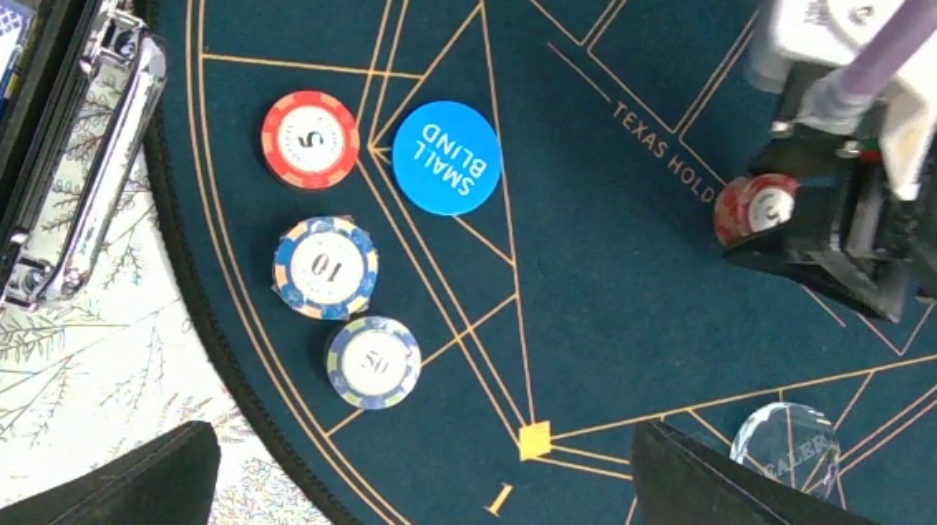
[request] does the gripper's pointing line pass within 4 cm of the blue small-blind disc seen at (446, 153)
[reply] no
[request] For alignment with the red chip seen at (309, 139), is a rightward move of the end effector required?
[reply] no
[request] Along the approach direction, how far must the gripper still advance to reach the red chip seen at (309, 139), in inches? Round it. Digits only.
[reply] 7
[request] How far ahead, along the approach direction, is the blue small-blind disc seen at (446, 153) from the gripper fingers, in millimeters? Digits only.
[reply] 185
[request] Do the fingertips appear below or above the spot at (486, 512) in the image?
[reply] above
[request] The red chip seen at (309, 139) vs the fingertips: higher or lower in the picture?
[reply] higher
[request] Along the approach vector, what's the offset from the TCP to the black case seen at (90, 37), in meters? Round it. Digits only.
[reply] 0.16
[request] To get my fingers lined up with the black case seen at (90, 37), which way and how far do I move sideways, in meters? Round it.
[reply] left: 0.12
